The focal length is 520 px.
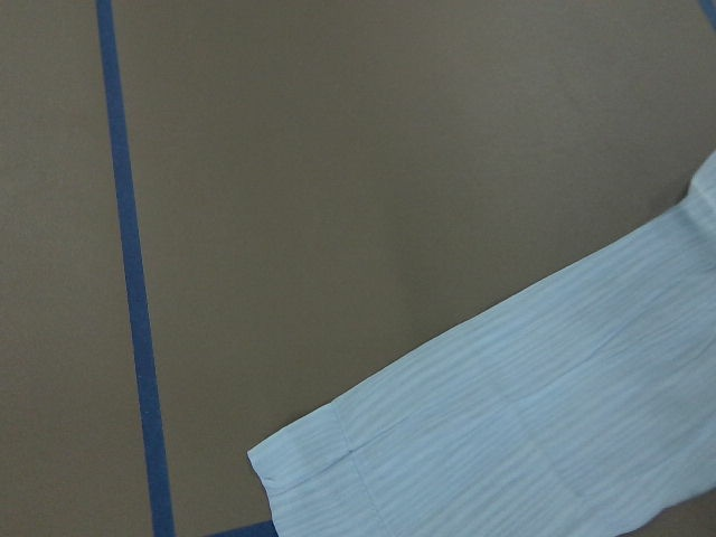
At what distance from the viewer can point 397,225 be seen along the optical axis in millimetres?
300

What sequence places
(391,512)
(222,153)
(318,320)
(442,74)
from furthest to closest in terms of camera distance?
1. (442,74)
2. (222,153)
3. (318,320)
4. (391,512)

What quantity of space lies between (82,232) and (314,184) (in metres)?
0.134

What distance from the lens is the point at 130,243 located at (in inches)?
11.51

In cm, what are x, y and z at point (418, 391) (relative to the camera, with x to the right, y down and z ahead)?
(3.2, 6.3, 27.3)

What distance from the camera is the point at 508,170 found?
31.2cm

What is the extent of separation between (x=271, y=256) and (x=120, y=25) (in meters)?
0.189

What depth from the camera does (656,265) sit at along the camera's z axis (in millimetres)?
296

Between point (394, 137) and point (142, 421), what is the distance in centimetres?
21.2

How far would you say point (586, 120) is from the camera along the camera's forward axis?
12.78 inches

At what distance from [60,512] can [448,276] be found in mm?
229

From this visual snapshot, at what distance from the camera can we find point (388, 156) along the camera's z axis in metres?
0.313

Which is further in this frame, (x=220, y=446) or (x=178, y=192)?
(x=178, y=192)

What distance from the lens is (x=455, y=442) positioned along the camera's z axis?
265 mm

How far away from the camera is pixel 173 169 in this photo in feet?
1.005

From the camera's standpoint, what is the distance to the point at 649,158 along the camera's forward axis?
1.043 feet

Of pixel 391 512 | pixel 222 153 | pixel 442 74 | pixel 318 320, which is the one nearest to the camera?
pixel 391 512

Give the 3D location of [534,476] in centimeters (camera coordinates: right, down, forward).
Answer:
(8.8, 10.3, 26.1)

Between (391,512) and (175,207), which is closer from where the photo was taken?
(391,512)

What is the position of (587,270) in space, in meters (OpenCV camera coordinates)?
(0.130, -0.001, 0.294)

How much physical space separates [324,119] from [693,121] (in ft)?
0.760

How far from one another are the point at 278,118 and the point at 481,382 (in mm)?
195

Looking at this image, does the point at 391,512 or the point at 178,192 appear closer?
the point at 391,512
